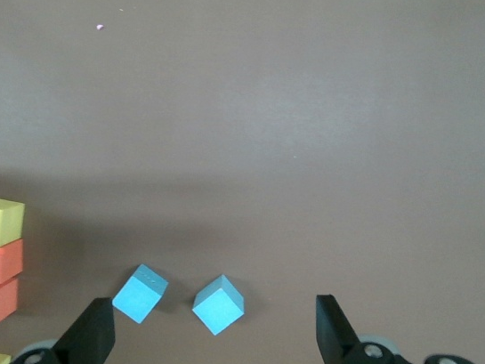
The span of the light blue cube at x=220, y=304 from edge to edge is 7.8 centimetres.
